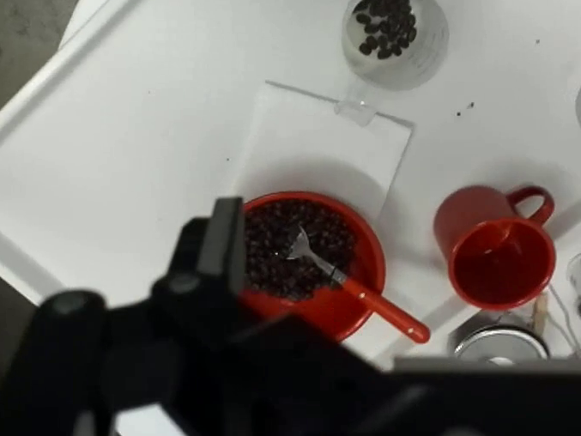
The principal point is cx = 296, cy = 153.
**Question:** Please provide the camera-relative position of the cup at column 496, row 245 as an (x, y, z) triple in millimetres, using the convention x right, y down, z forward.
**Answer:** (197, 92, 605)

